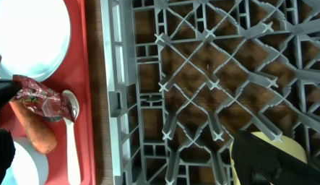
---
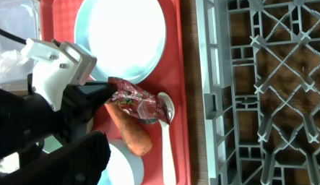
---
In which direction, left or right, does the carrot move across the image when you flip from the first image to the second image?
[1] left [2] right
2

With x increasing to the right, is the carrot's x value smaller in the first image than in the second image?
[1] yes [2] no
1

